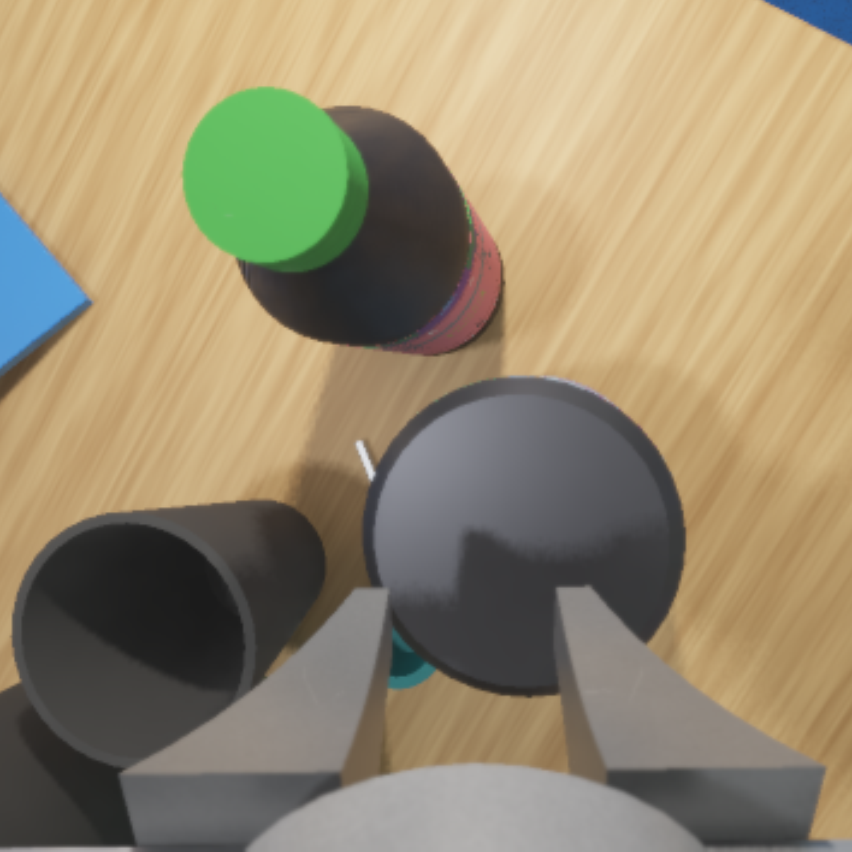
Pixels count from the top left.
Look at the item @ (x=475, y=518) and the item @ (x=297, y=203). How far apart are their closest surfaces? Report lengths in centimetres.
1.8

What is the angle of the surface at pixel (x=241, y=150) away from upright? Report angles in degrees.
90

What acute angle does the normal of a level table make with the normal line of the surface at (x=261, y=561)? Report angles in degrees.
83

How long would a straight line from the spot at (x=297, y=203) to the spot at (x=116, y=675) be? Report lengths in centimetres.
17.6

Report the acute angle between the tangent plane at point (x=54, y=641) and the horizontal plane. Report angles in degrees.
83

